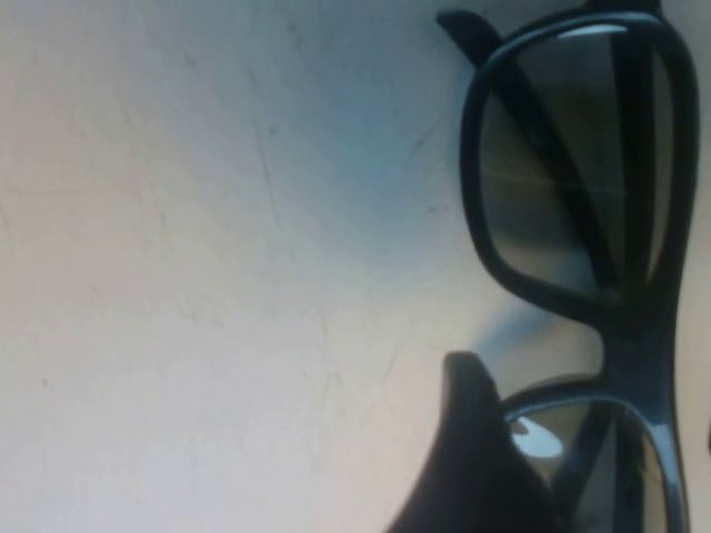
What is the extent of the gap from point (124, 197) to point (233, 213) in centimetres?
2.5

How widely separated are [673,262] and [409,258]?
2.37 inches

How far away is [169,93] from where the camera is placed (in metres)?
0.154

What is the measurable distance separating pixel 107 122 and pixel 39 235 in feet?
0.104

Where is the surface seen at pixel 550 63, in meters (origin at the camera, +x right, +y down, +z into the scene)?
(0.044, -0.049, 0.153)

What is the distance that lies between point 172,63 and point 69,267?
0.177 ft

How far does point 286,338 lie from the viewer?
0.167 meters

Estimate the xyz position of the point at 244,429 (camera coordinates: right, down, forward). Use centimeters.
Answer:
(-2.8, 3.8, 17.2)

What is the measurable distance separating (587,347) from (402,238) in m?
0.054

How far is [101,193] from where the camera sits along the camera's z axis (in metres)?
0.159

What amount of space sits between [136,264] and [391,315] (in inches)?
2.48

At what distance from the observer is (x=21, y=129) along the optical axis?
15.5 cm

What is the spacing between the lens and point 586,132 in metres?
0.156

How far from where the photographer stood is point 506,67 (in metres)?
0.153

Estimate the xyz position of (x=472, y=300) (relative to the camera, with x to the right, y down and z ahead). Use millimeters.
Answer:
(29, 5, 165)

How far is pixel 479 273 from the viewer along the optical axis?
0.164m

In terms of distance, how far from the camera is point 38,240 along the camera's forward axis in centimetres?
16.1

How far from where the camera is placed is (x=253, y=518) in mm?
178
